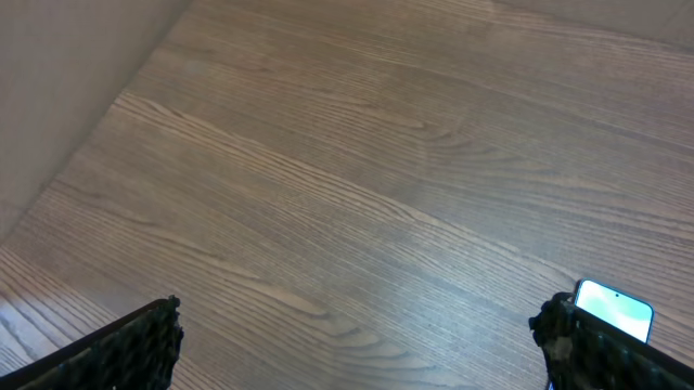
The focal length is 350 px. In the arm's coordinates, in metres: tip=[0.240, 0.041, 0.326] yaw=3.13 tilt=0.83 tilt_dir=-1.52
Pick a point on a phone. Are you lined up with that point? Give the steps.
Phone: pixel (622, 310)
Spot straight below the gripper: (365, 329)
Offset right in the picture ≈ 0.284 m
Offset up in the picture ≈ 0.019 m
Picture right, in the arm's axes = (cos(yaw), sin(yaw)) = (cos(3.13), sin(3.13)) = (-1.000, 0.012)
Picture up, in the arm's axes = (-sin(yaw), cos(yaw)) = (-0.012, -1.000)
Move = offset right · picture right + offset up · picture up = 0.284 · (-1.000, 0.012) + 0.019 · (-0.012, -1.000) = (-0.284, -0.016) m
Goal = tip + move = (0.240, 0.041) + (-0.284, -0.016) = (-0.044, 0.025) m
Length of the move = √((-0.284)² + (-0.016)²) = 0.284 m
Lined up (within 0.02 m)? 0.284 ≥ 0.02, so no
